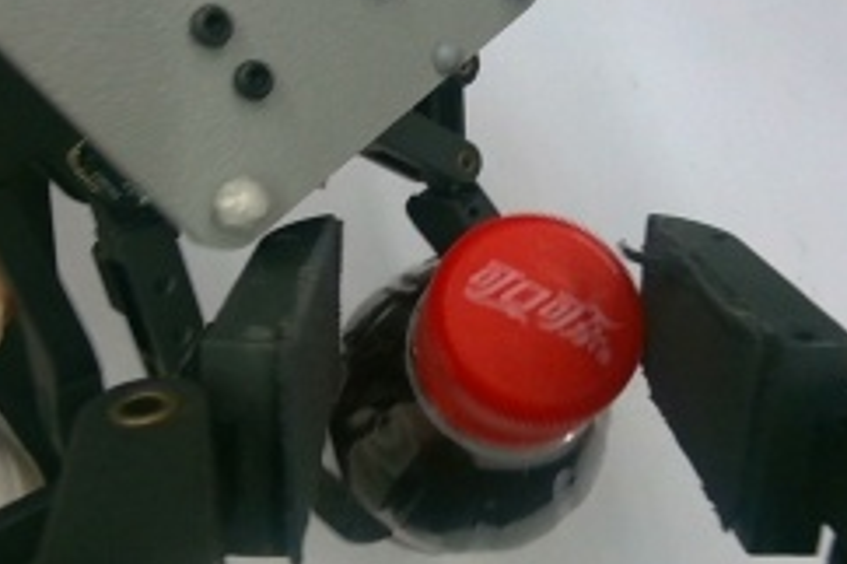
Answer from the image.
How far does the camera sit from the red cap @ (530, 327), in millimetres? 92 mm
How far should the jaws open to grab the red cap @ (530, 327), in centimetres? 2.9 cm
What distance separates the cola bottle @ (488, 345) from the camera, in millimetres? 91 mm
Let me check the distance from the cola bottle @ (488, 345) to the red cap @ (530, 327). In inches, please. 0.2 in
